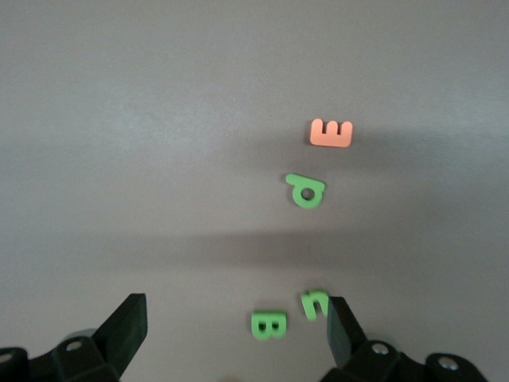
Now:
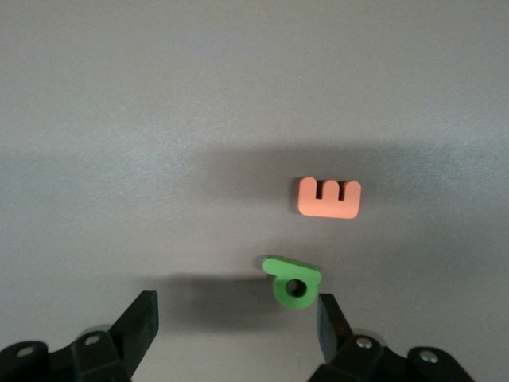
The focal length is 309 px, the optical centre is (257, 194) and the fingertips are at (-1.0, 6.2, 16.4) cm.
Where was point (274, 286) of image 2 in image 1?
[293, 193]
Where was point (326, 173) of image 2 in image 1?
[329, 116]
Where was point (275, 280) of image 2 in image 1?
[294, 189]
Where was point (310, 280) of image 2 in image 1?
[317, 188]
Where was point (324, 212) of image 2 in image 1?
[327, 142]
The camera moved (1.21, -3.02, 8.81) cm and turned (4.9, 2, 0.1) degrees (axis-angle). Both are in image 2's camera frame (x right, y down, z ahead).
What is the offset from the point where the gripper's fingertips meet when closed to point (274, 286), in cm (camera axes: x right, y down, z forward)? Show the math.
In image 1: (293, 193)
Lens distortion: small
With the camera's turn undone = (293, 193) rotated by (-4.9, -2, -0.1) degrees = (282, 219)
Disparity in y = 219 − 286 = -67 px
Pixels from centre = 219 − 194 = 25 px
Depth = (focal length × move down − pixels from centre × move ahead) ÷ disparity = (309 × (-3.02) − 25 × 8.81) ÷ (-67) = (-933.18 − 220.25) ÷ (-67) = -1153.43 ÷ (-67) = 17.2 cm
Right of the camera = (x − centre x) × depth ÷ focal length = (274 − 257) × 17.2 ÷ 309 = 0.9 cm
Down from the camera = (y − centre y) × depth ÷ focal length = (286 − 194) × 17.2 ÷ 309 = 5.1 cm
From the fingertips = (right, down, depth) − fingertips = (0.9, 5.1, 17.2) − (-1.0, 6.2, 16.4) = (1.9, -1.1, 0.8) cm
Would the fingertips close on that exact spot? maybe
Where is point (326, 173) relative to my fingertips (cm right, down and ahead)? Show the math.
In image 1: (329, 116)
Lens distortion: small
With the camera's turn undone = (329, 116) rotated by (-4.9, -2, -0.1) degrees = (316, 144)
Disparity in y = 144 − 173 = -29 px
Pixels from centre = 144 − 194 = -50 px
Depth = (focal length × move down − pixels from centre × move ahead) ÷ disparity = (309 × (-3.02) − (-50) × 8.81) ÷ (-29) = (-933.18 − (-440.5)) ÷ (-29) = -492.68 ÷ (-29) = 17.0 cm
Right of the camera = (x − centre x) × depth ÷ focal length = (326 − 257) × 17.0 ÷ 309 = 3.8 cm
Down from the camera = (y − centre y) × depth ÷ focal length = (173 − 194) × 17.0 ÷ 309 = -1.2 cm
From the fingertips = (right, down, depth) − fingertips = (3.8, -1.2, 17.0) − (-1.0, 6.2, 16.4) = (4.8, -7.4, 0.6) cm
Would the fingertips close on that exact spot? no
